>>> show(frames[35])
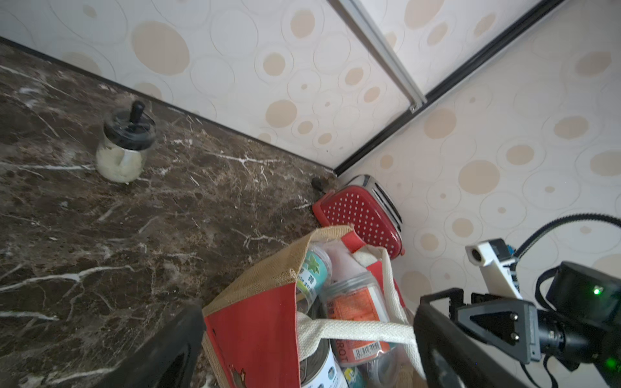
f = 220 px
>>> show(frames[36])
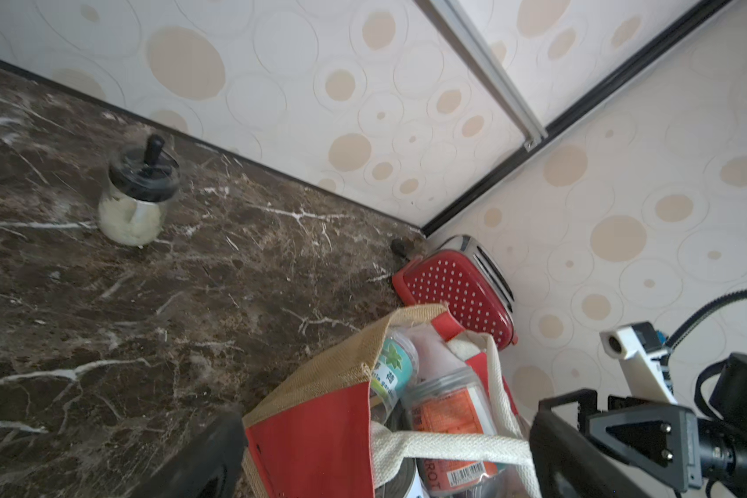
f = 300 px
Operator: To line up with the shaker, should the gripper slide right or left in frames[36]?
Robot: left
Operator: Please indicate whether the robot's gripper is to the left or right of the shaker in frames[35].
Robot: right
